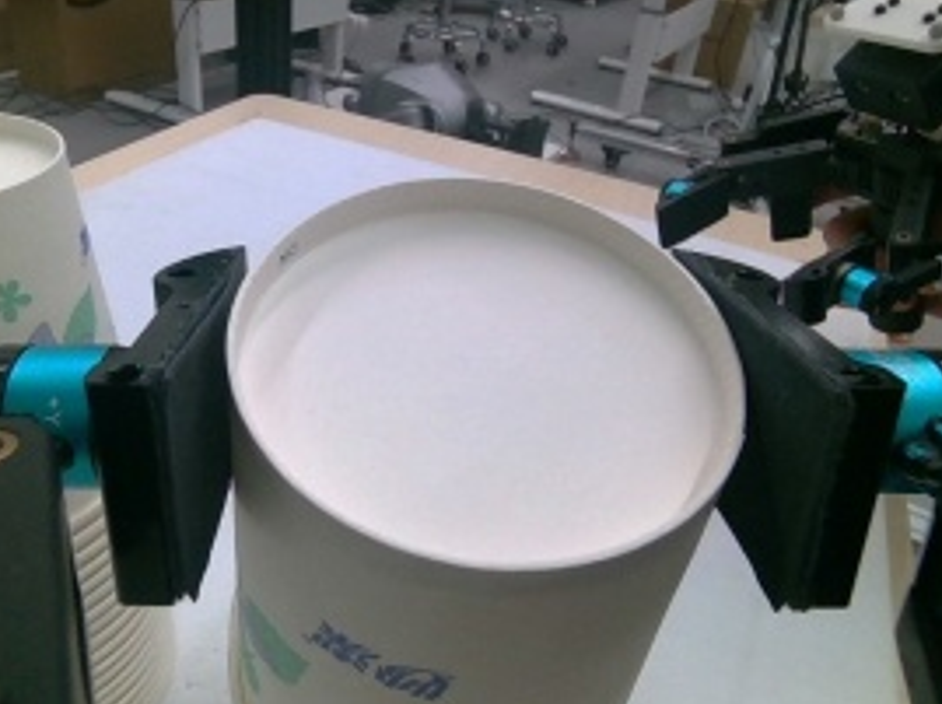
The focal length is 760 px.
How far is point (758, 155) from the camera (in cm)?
34.8
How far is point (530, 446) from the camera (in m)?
0.083
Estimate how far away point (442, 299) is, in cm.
9.8
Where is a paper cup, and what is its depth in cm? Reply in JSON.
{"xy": [485, 366], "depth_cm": 9.1}
